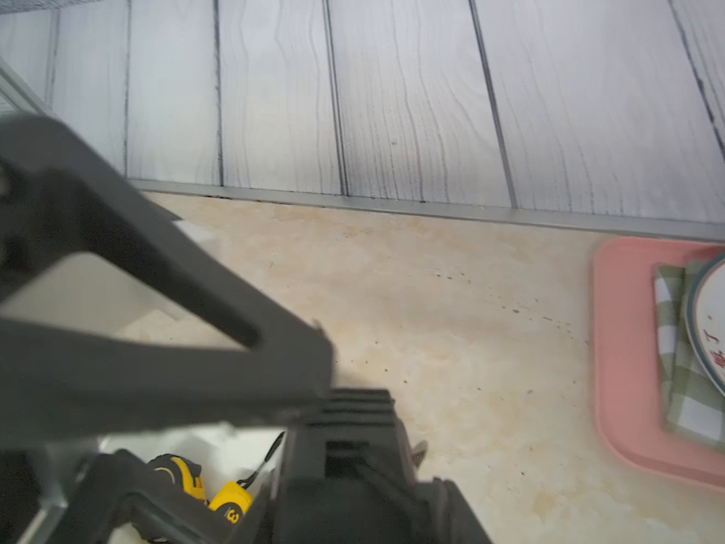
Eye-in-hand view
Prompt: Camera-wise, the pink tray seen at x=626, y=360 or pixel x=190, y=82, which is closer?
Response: The pink tray seen at x=626, y=360

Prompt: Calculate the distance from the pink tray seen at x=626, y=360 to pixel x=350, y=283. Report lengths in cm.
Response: 28.5 cm

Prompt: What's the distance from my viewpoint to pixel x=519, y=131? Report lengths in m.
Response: 0.404 m

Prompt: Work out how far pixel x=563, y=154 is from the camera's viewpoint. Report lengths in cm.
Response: 40.6 cm

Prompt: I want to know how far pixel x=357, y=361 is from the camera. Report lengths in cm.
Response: 39.0 cm

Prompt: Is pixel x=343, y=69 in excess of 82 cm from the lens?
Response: Nope

